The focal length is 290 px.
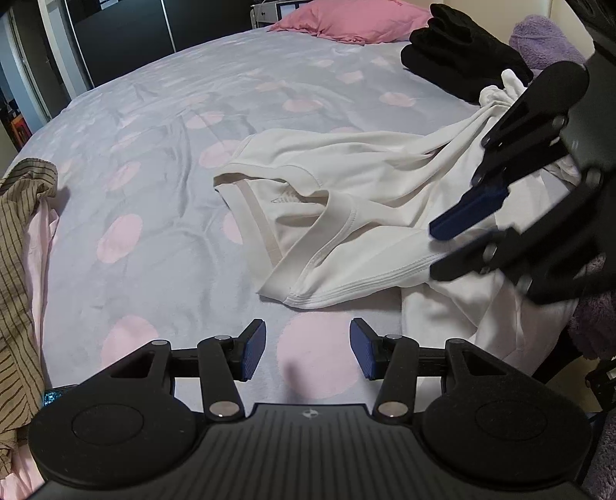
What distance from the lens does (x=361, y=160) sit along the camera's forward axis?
28.9cm

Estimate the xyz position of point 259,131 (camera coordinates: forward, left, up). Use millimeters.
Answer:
(414, 77, 194)

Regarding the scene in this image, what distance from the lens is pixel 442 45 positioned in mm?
438

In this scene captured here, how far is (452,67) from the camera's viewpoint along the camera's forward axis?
455mm

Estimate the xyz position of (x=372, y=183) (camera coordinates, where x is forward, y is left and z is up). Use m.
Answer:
(0.279, -0.064, 0.074)

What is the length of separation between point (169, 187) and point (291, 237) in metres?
0.208

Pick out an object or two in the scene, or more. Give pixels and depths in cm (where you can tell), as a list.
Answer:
- bed (162, 116): 51.9 cm
- purple towel (539, 42)

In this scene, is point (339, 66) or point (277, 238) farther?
point (339, 66)

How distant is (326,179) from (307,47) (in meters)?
0.800

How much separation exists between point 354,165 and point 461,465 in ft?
0.927

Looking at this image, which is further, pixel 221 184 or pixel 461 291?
pixel 221 184

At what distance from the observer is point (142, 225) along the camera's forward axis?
308 millimetres

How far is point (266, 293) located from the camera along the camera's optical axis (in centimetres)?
23.8

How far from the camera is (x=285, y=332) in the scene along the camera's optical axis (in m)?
0.224

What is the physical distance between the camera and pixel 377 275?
7.81 inches

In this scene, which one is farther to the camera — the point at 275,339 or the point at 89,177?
the point at 89,177

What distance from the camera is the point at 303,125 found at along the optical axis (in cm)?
41.5

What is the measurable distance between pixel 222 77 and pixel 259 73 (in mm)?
116
